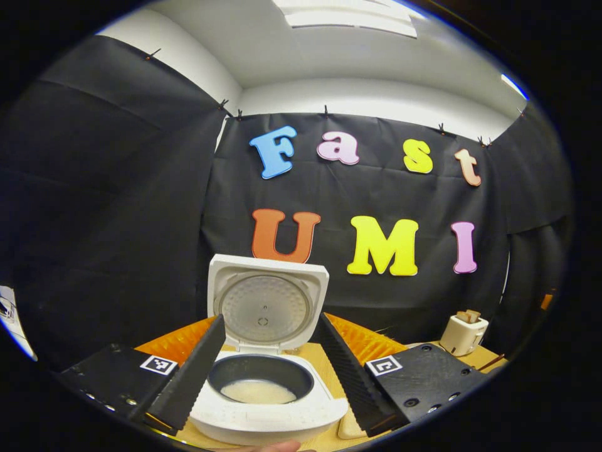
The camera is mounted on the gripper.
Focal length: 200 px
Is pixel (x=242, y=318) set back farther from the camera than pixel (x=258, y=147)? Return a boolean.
False
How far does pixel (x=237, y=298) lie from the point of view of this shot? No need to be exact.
14 inches.
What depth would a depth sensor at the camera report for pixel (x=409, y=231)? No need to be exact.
34 inches.
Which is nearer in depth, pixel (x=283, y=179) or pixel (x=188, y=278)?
Pixel (x=188, y=278).
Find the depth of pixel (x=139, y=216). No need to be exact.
24 inches.
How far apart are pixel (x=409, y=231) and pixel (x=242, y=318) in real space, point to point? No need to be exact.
33 inches.
